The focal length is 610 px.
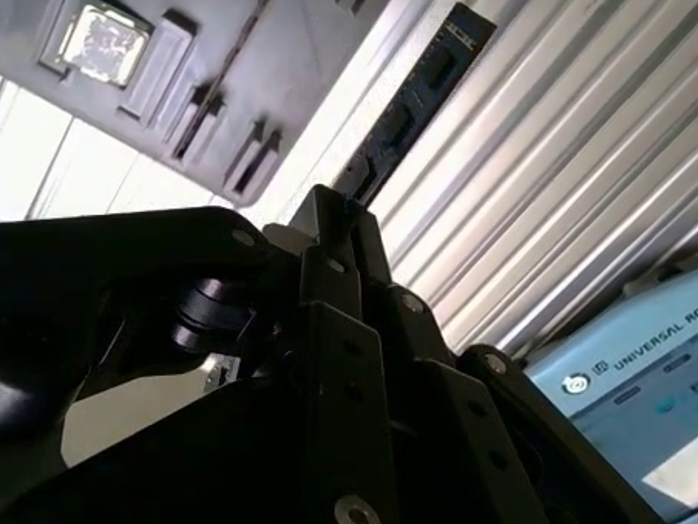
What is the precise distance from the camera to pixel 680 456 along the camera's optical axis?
443mm

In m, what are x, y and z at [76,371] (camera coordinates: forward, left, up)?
(0.068, 0.031, -0.013)

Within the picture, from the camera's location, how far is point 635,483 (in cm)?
45.6

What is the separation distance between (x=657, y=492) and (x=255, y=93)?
15.89 inches

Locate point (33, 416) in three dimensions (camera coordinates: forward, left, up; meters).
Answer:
(0.066, 0.035, -0.017)

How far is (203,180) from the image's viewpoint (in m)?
0.335

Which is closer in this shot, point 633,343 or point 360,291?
point 360,291

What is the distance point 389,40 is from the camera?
31.0cm

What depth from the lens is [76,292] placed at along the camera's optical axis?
0.077m

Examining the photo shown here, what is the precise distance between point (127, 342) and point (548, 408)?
0.075 meters

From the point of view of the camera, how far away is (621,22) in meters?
0.313

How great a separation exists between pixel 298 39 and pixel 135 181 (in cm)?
12.3

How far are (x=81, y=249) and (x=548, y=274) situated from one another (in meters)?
0.346

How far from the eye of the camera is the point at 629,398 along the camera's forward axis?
1.334 ft

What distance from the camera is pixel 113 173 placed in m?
0.337

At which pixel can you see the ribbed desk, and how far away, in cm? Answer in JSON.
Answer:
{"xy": [616, 81], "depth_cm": 32.9}

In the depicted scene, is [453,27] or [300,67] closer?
[453,27]

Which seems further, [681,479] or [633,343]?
[681,479]
